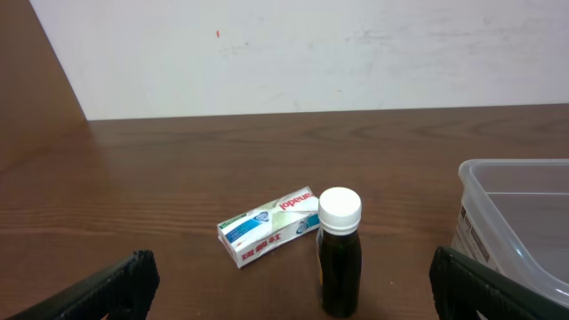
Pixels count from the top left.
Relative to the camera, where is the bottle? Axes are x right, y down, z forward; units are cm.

(3.7, 6.2, 20.3)

